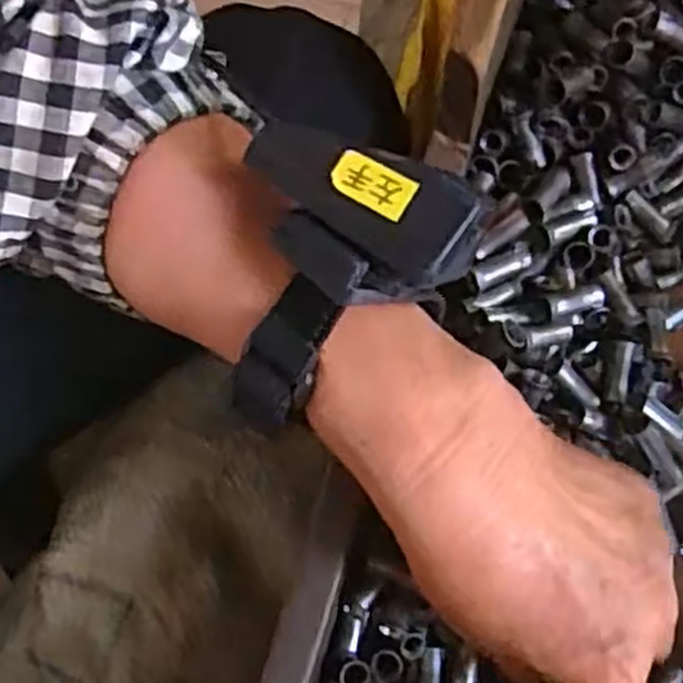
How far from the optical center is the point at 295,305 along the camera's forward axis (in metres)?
0.266

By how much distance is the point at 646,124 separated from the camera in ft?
1.155

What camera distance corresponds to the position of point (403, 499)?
0.256 metres

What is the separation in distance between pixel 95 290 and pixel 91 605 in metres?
0.143

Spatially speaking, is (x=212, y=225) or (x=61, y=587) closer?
(x=212, y=225)

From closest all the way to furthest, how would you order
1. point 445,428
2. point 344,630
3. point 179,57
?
1. point 445,428
2. point 179,57
3. point 344,630

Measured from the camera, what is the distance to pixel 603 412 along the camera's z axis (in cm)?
32.9

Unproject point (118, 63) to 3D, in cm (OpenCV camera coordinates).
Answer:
(-6.9, -8.6, 27.4)

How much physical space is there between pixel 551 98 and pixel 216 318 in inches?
6.27

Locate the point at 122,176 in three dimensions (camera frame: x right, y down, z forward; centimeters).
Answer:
(-7.0, -5.2, 28.2)

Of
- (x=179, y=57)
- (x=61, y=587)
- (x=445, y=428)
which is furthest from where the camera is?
(x=61, y=587)

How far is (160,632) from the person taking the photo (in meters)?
0.359

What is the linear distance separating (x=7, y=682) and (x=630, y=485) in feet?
0.948

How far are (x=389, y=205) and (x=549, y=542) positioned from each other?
0.111 metres

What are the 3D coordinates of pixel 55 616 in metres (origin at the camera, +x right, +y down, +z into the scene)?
(-0.120, 0.116, 0.366)

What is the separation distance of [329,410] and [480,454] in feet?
0.154

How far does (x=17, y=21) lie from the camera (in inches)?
10.78

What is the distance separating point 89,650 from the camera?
0.361 metres

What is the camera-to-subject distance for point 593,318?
0.340 m

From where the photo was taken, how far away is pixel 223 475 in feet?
1.204

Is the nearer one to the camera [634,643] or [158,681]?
[634,643]

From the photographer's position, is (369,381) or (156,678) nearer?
(369,381)

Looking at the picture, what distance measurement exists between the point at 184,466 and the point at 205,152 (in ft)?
0.476
